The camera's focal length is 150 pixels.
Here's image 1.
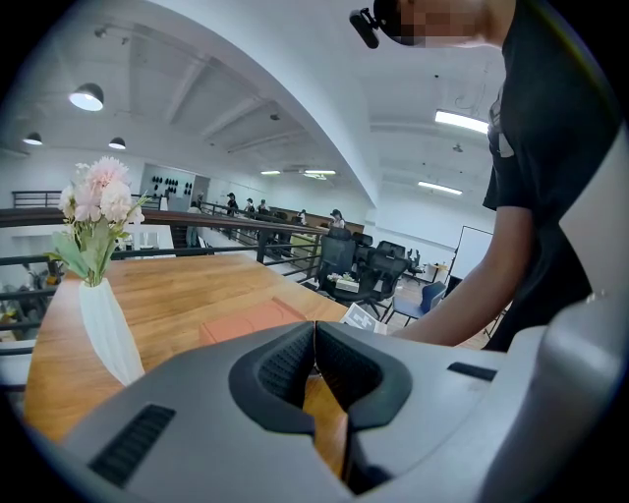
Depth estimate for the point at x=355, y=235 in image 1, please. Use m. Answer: Roughly 2.49 m.
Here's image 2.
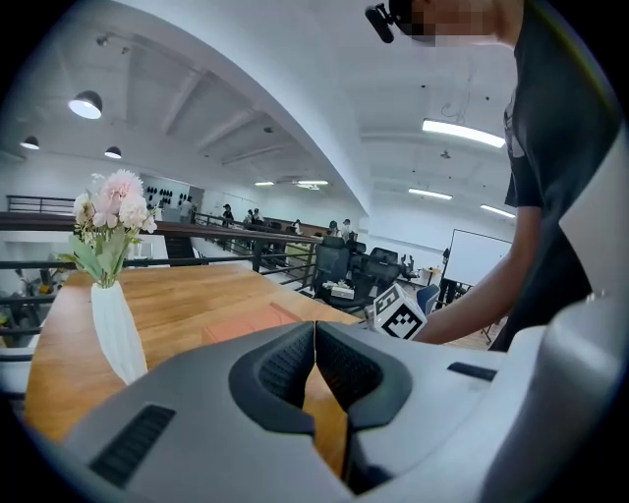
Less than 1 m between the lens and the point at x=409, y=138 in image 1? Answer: No.
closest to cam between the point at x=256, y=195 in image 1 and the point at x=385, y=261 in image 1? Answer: The point at x=385, y=261 in image 1.
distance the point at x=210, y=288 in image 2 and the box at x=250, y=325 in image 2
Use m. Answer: Roughly 0.40 m.
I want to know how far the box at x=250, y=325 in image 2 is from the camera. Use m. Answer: Roughly 0.35 m.
